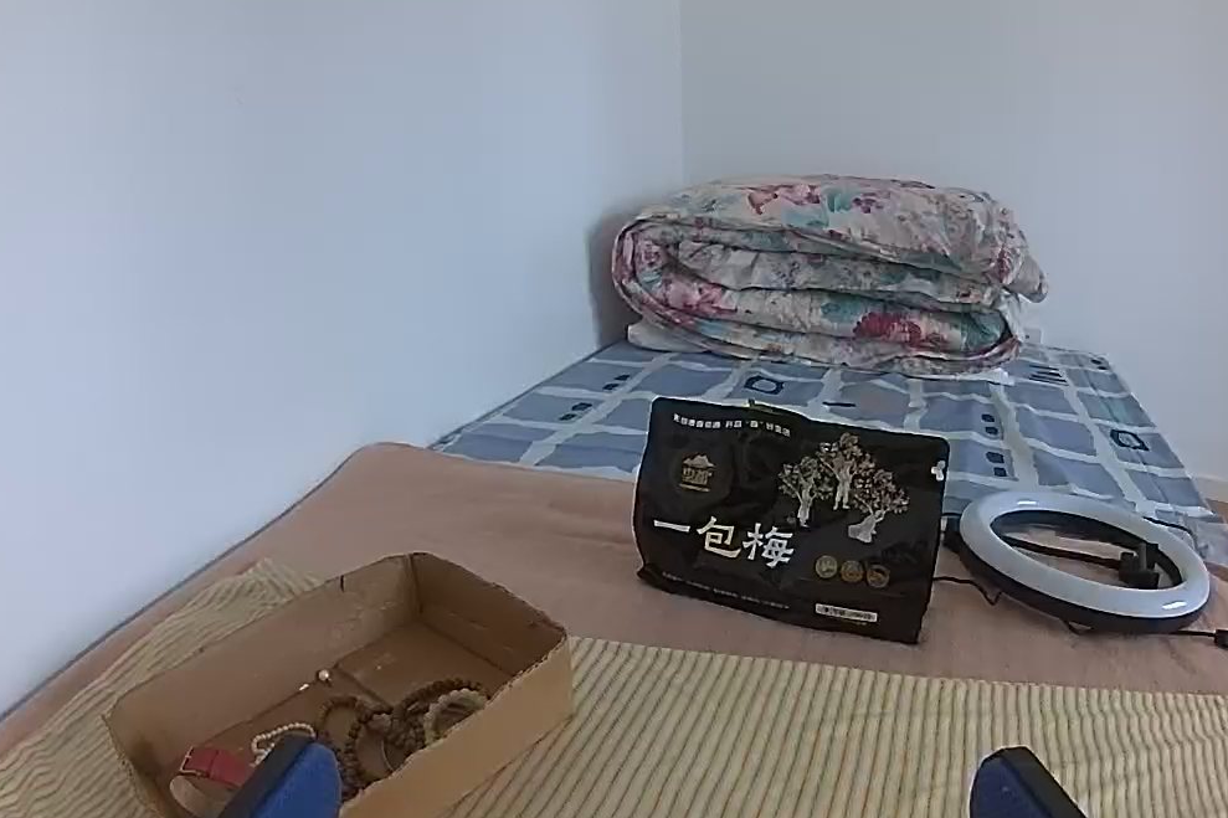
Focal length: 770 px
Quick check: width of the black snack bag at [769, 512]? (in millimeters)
about 151 millimeters
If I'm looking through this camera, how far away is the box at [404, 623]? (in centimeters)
about 54.6 centimeters
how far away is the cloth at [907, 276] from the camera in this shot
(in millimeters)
about 1169 millimeters
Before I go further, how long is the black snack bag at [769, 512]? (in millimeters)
about 234 millimeters
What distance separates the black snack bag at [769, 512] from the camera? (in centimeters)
about 57.0 centimeters
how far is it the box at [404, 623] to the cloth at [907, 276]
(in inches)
about 39.2 inches
